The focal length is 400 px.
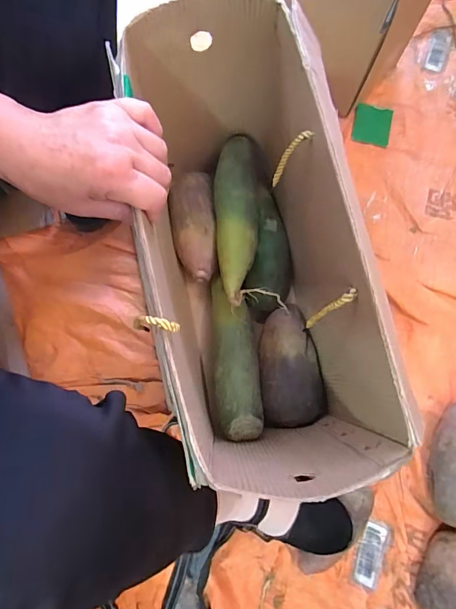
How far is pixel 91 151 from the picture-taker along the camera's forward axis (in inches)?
10.26

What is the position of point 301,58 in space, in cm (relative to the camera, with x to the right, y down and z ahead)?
(5.6, -18.8, 30.7)

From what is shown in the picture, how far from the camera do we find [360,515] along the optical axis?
1.758 ft

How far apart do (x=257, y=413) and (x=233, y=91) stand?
34.1cm

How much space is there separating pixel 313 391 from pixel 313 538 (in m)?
0.209

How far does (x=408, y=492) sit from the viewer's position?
0.600 meters

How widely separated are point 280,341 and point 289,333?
0.049ft

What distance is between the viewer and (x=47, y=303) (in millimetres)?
610

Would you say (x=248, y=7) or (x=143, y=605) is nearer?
(x=248, y=7)

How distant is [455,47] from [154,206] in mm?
764

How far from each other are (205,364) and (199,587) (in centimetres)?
30.2

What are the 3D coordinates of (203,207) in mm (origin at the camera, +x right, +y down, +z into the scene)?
(-31, -119, 487)

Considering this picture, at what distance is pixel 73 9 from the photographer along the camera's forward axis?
1.033 feet

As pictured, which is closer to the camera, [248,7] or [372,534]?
[248,7]

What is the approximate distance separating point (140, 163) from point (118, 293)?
38.8 centimetres

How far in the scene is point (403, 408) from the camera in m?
0.266

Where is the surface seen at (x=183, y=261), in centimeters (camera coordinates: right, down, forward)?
(-5.7, -5.5, 50.3)

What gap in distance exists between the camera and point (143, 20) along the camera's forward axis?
321mm

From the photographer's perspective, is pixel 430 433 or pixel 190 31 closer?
pixel 190 31

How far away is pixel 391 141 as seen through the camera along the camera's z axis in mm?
715

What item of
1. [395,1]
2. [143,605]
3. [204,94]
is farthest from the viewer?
[143,605]

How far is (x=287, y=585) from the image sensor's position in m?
0.577

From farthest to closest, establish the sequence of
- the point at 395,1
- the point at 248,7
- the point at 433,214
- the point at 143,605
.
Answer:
the point at 433,214
the point at 143,605
the point at 395,1
the point at 248,7
